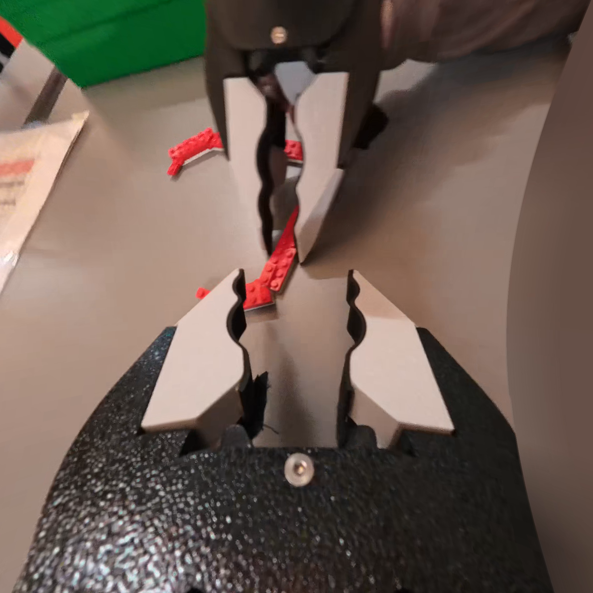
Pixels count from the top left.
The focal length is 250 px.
The camera is separated from the surface at (230, 277) by 4.8in.
For the surface at (447, 38) versus the surface at (124, 226), the deeper object is the surface at (124, 226).
Of the surface at (139, 206) and the surface at (276, 119), the one farther from the camera is the surface at (139, 206).
Judging by eye, the surface at (80, 193) is 10.6in from the camera.
The Euclidean distance from the surface at (124, 226) to the surface at (80, 193) measures 3.5in.
The range from the camera to the surface at (439, 240) is 6.4in.
A straight line from the surface at (447, 38) to the surface at (139, 206) would be 11.0in long.
Taking depth into account, the surface at (276, 119) and the surface at (230, 277) are 4.0in apart.
